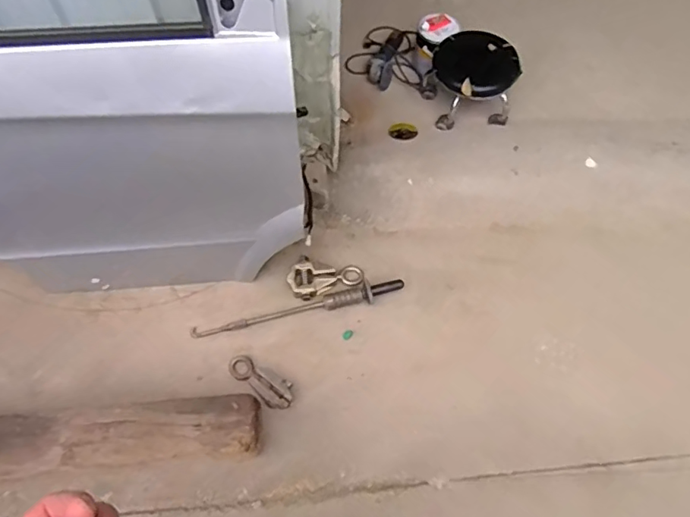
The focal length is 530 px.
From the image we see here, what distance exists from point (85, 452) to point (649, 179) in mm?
1729

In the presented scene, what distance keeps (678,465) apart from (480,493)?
0.473 m

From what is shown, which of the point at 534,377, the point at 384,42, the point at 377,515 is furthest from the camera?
the point at 384,42

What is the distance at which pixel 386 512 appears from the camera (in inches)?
48.87

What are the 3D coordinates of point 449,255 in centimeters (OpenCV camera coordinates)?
(30.4, -0.8, 153.9)

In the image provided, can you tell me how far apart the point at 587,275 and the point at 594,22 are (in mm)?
1134

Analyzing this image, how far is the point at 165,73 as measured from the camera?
1.019m

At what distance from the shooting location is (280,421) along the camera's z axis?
4.342ft

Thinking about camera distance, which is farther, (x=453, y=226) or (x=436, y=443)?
(x=453, y=226)

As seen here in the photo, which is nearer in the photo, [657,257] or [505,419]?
[505,419]

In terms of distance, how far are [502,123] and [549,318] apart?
0.656 metres

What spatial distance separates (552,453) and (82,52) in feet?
4.428

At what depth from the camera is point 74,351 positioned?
1385mm

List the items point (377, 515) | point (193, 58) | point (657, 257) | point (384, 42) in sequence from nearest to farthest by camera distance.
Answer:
point (193, 58) → point (377, 515) → point (657, 257) → point (384, 42)

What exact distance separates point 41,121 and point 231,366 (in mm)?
713

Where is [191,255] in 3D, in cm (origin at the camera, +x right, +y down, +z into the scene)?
(-40.4, -0.9, 140.4)

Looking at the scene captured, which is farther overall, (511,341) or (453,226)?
(453,226)

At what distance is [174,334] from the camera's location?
143.3 cm

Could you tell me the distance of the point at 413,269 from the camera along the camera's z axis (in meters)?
1.519

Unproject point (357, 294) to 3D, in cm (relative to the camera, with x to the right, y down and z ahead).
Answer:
(3.6, 10.0, 147.1)

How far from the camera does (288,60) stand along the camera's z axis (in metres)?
1.031

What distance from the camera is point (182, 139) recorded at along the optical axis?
113.5cm

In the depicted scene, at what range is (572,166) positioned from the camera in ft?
5.380
